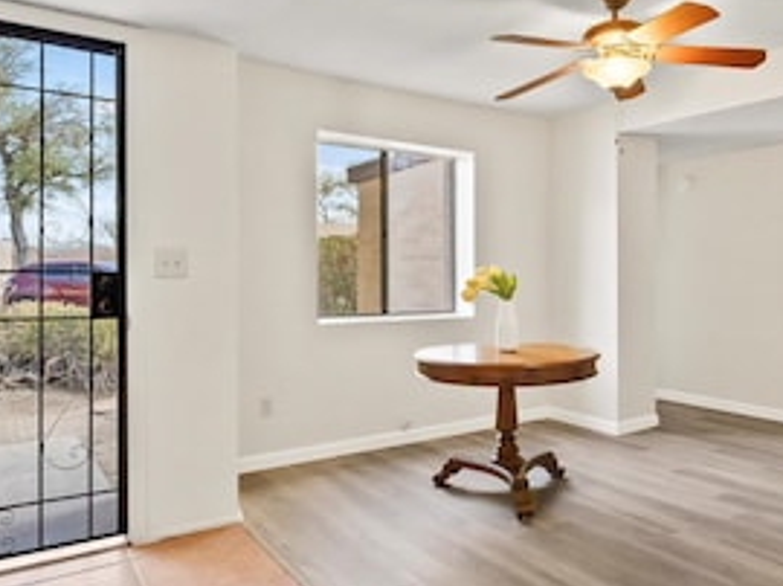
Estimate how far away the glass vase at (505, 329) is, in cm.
394.9
